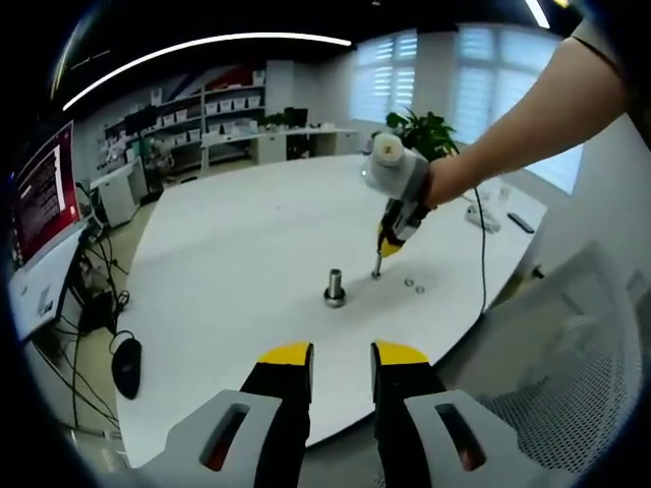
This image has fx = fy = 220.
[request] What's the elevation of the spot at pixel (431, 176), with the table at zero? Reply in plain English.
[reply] The spot at pixel (431, 176) is 22.2 centimeters above the table.
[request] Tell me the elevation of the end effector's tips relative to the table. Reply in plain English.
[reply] The tool tip's height over the table is 17.7 centimeters.
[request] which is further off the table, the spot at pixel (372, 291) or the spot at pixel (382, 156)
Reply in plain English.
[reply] The one that's higher is the spot at pixel (382, 156).
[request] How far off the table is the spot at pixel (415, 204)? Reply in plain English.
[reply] Measured up from the table, the spot at pixel (415, 204) is at 18.2 centimeters.
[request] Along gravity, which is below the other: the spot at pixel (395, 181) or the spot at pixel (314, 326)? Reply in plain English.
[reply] Of the spot at pixel (395, 181) and the spot at pixel (314, 326), the spot at pixel (314, 326) is lower.
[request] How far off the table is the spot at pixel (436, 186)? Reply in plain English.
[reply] Measured up from the table, the spot at pixel (436, 186) is at 21.2 centimeters.
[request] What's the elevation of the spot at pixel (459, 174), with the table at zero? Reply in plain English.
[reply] Measured up from the table, the spot at pixel (459, 174) is at 23.8 centimeters.
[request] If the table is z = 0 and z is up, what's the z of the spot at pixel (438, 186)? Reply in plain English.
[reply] Relative to the table, the height of the spot at pixel (438, 186) is 21.3 centimeters.
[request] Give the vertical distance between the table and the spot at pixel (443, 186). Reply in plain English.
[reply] The spot at pixel (443, 186) is 21.5 centimeters above the table.
